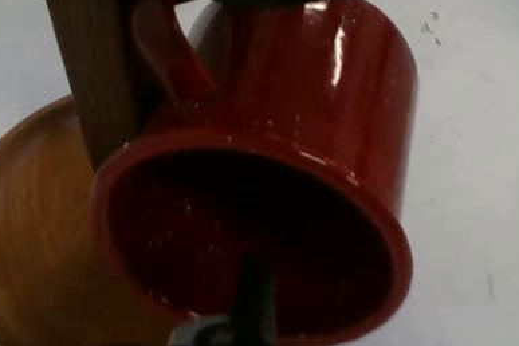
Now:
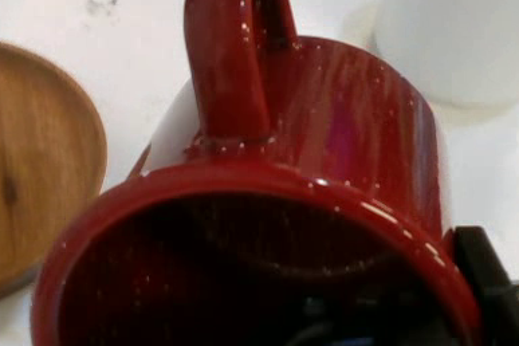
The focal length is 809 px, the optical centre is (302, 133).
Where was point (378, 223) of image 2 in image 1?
moved
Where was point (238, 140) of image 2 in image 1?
moved
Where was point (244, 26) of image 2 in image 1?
moved
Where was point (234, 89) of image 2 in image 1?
moved
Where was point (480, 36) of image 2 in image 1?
out of view
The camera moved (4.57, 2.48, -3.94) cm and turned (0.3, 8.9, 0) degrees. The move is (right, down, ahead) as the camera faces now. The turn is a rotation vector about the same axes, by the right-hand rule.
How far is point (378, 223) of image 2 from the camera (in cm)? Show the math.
Match in image 1: it moved, so can't triangulate
Depth ≈ 13.2 cm
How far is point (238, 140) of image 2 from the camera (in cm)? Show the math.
Match in image 1: it moved, so can't triangulate
Depth ≈ 13.6 cm
